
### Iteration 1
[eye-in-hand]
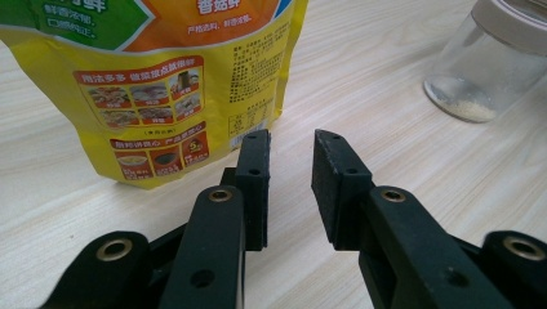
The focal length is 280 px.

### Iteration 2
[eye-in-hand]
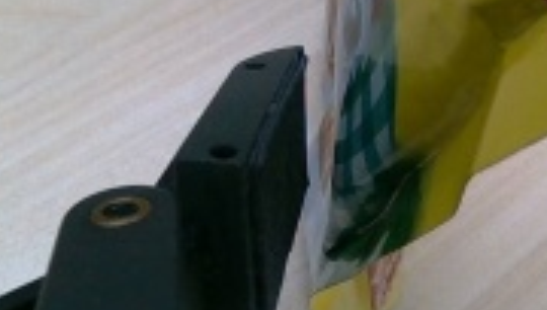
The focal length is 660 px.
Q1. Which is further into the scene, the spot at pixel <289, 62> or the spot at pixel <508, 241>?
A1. Probably the spot at pixel <508, 241>.

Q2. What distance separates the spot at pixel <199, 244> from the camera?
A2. Around 8.2 centimetres.

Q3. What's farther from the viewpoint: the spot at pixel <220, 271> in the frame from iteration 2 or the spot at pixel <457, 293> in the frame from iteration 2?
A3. The spot at pixel <457, 293> in the frame from iteration 2 sits farther back.

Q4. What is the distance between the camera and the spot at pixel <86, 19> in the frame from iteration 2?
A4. Around 19.6 centimetres.

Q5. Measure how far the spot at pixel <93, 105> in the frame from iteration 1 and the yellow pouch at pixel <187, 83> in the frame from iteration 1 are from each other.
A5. Around 4.1 centimetres, point to point.

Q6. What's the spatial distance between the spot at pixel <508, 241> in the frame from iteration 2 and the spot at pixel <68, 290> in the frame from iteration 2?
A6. About 12.7 centimetres.

